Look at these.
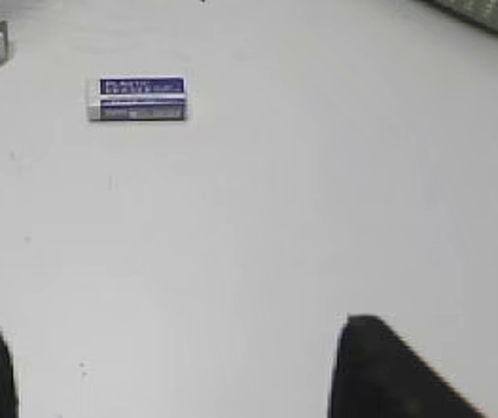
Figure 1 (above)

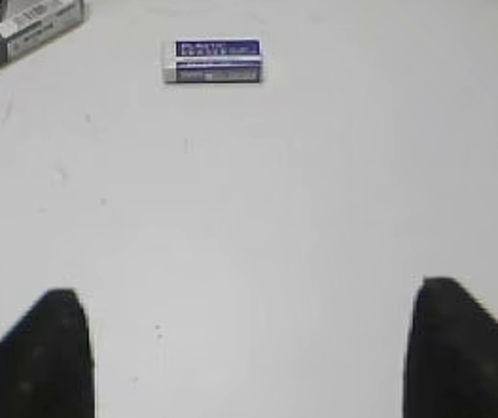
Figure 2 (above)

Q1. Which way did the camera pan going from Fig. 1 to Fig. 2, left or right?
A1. left

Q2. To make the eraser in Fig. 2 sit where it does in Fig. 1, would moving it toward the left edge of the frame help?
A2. yes

